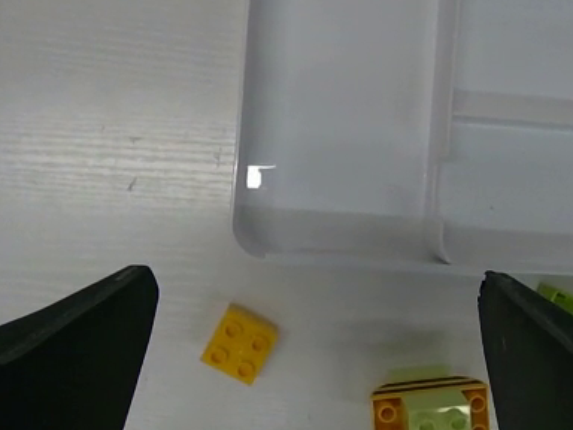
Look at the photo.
After a 180-degree roll of the camera about its lens axis, is the green brick at pixel (439, 412) pictured to the right or left of the yellow square lego at pixel (242, 341)?
Left.
If the green brick at pixel (439, 412) were nudged toward the picture's centre line, which way would it travel, right or left?
Left.
Scanning the camera image from right to left, does the yellow square lego at pixel (242, 341) show up earlier than the gripper?
No.
